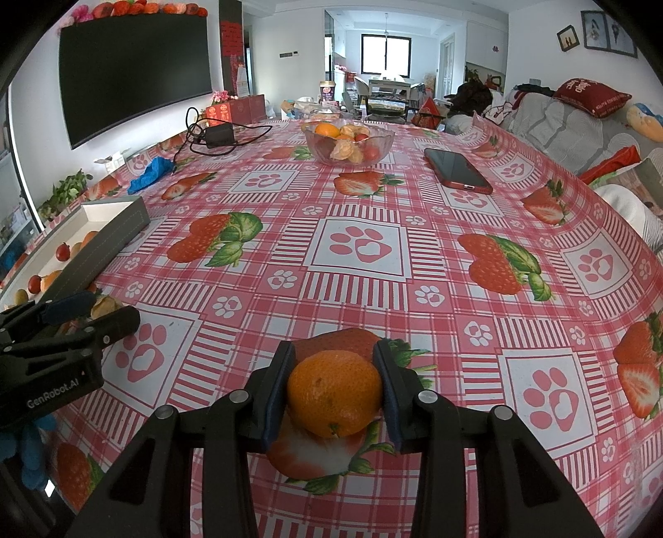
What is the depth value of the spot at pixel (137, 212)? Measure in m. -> 0.215 metres
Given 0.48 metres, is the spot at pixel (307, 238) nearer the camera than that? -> yes
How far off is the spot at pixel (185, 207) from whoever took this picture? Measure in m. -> 0.251 metres
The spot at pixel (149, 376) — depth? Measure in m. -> 0.112 metres
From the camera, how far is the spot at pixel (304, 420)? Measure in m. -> 0.082 metres
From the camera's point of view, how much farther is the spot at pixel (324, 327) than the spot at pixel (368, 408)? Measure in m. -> 0.057 metres
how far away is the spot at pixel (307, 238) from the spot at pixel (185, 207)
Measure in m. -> 0.168 metres
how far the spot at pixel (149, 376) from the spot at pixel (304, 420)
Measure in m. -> 0.100 metres
